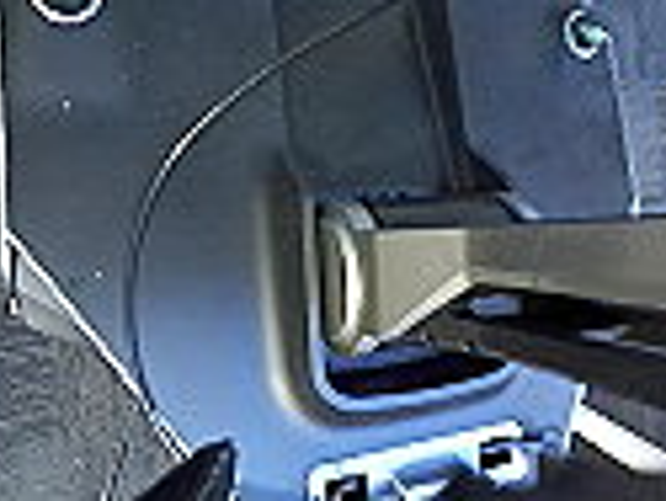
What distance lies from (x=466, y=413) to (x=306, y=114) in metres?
0.322

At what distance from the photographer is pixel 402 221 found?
35.8cm

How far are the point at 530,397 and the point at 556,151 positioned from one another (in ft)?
0.867

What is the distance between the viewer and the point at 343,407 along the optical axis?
0.389m

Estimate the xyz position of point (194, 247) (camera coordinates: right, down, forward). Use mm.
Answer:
(-112, -2, 381)

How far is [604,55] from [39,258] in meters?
0.632

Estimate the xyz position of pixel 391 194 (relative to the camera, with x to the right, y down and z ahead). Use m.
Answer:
(0.058, -0.056, 0.486)

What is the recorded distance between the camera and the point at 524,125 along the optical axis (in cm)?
52.9

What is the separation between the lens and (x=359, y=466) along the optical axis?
408 millimetres

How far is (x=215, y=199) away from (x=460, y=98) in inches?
10.90

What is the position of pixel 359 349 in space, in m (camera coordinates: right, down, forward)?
(0.020, 0.075, 0.365)

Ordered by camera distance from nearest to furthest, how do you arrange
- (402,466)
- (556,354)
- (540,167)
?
(556,354) < (402,466) < (540,167)

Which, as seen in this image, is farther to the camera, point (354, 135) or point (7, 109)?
point (354, 135)

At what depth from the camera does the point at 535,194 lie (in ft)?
1.715

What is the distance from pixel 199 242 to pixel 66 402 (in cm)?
38.5

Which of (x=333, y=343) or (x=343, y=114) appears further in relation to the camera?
(x=343, y=114)

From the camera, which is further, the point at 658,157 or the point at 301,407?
the point at 658,157

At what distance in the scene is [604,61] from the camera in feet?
1.925

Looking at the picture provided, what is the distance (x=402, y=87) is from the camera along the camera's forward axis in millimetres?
515

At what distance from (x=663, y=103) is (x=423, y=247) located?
3.371 feet

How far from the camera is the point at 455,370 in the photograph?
1.475 ft

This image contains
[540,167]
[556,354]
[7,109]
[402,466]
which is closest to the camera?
[556,354]

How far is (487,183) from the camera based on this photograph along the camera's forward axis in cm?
48.5
